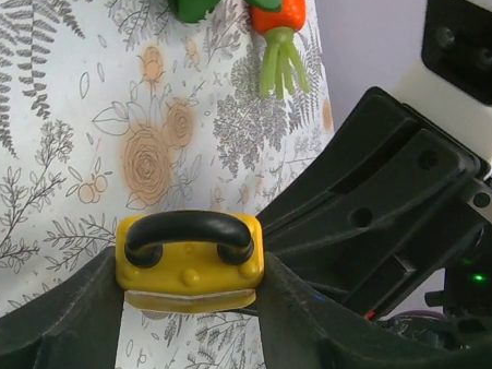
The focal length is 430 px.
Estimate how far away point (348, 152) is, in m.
0.182
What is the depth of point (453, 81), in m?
0.177
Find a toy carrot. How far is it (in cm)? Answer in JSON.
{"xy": [279, 26], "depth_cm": 32.9}
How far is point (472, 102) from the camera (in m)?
0.172
